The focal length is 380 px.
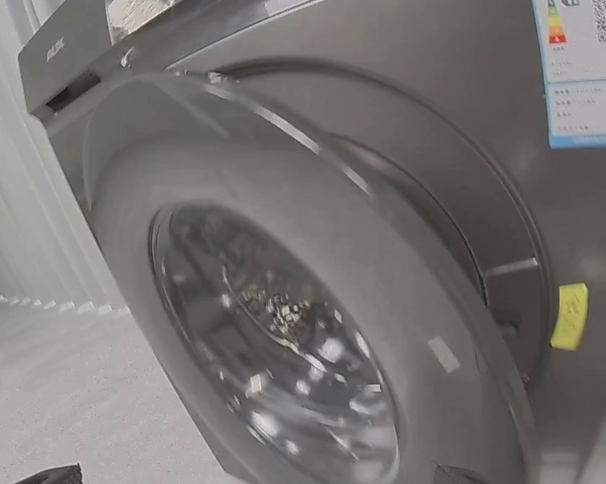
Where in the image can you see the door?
(306, 335)

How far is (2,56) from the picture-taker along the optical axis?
1092 mm

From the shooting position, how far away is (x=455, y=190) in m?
0.251

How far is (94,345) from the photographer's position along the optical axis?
4.457 feet

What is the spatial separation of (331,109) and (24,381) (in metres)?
1.646

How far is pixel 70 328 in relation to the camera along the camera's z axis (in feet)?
5.166

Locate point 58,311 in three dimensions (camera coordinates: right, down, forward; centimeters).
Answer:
(-137.8, 37.9, 181.6)

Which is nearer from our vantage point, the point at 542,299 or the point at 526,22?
the point at 526,22

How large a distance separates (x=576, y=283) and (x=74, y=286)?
1951mm

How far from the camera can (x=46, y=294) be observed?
1853mm

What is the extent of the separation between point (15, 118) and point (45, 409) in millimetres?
1160

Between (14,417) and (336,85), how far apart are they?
1.489 m

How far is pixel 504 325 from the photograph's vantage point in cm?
27.7

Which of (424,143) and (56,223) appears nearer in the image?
(424,143)

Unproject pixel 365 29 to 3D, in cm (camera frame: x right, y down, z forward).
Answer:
(4.1, -13.2, 22.0)

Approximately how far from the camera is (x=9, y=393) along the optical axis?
45.70 inches

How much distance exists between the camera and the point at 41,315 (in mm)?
1839

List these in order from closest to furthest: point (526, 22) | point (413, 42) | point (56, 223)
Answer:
point (526, 22) < point (413, 42) < point (56, 223)
